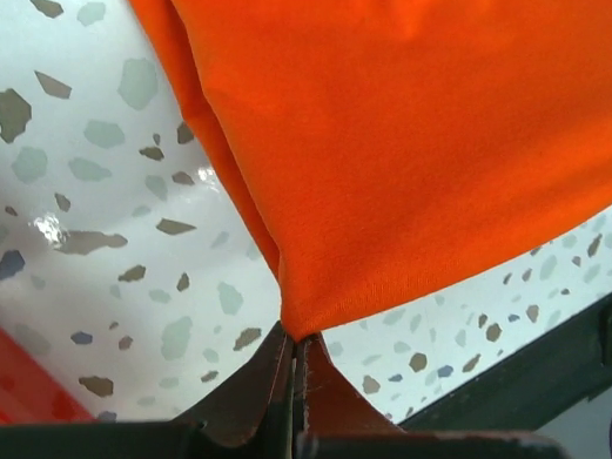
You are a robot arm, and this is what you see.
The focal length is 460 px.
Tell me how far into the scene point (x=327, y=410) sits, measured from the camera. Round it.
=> roughly 3 inches
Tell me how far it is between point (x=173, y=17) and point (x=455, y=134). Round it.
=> roughly 5 inches
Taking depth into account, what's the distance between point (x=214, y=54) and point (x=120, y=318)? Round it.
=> roughly 5 inches
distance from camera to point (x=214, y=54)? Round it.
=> roughly 7 inches
